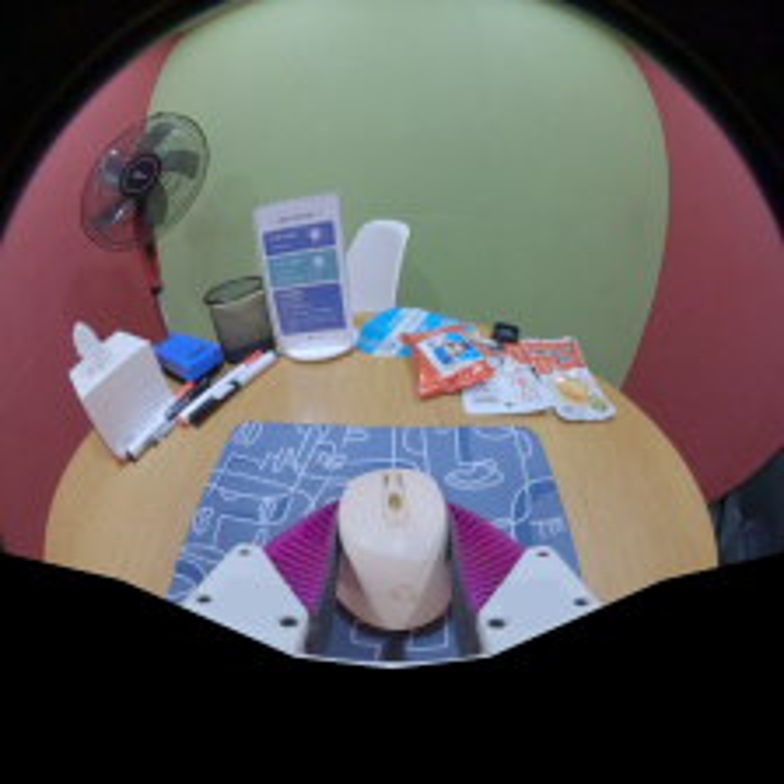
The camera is 21.0 cm above the table.
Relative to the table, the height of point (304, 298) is 7.9 cm.
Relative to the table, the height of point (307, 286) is 9.4 cm.
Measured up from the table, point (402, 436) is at 0.0 cm.
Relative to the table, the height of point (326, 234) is 15.4 cm.
